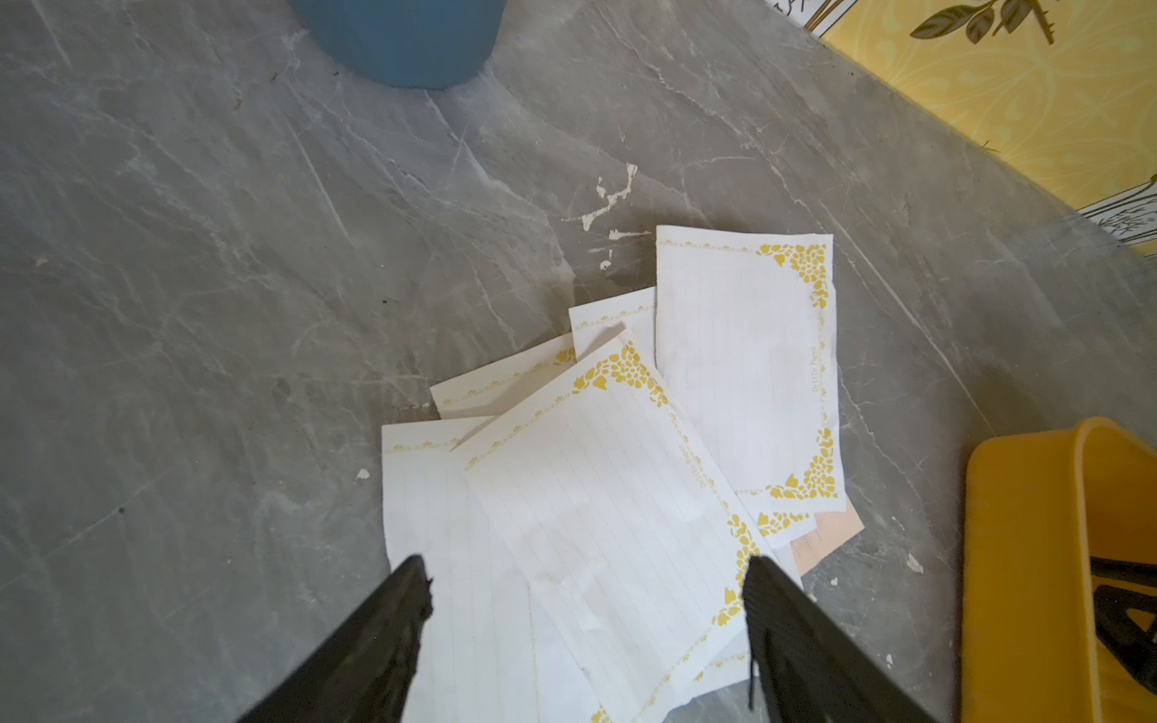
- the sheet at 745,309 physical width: 100 mm
